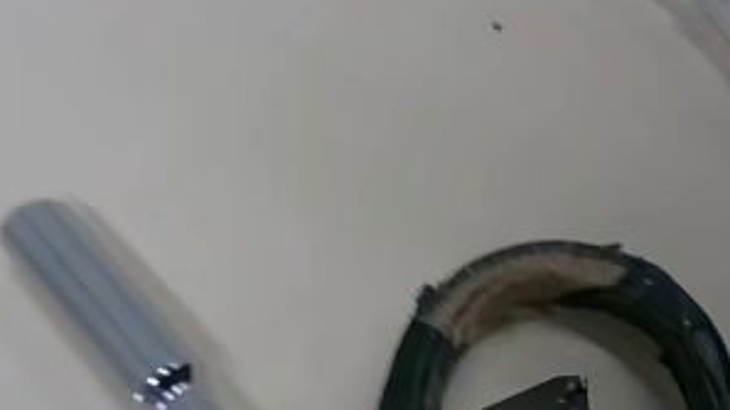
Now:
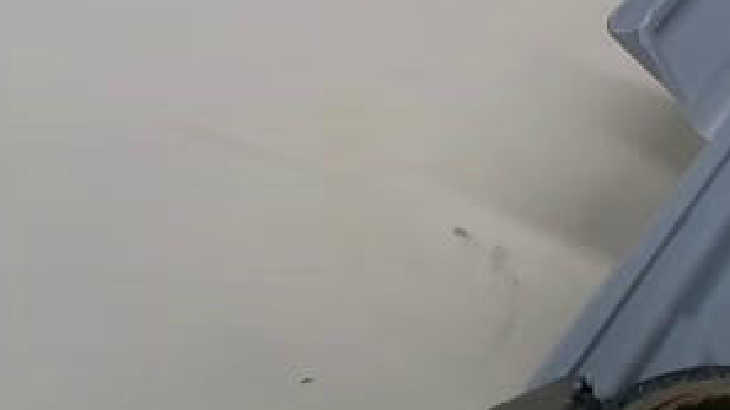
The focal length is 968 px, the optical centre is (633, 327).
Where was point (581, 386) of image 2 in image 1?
on the gripper
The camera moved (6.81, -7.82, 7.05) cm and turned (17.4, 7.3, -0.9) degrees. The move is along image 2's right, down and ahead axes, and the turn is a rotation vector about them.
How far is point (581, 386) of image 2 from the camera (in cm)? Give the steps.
Same point in image 1: it moves with the camera, so can't triangulate
Depth ~ 8.9 cm
